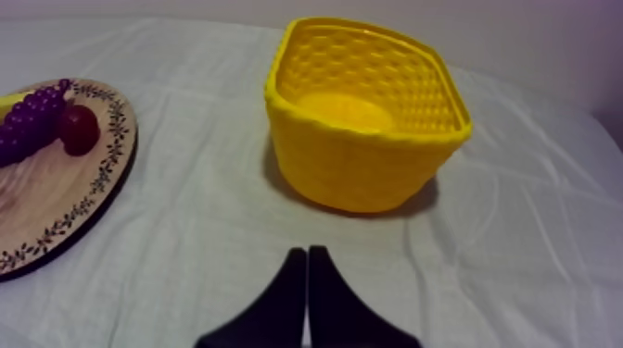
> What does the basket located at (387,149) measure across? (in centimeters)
16.1 centimeters
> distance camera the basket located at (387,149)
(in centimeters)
26.9 centimeters
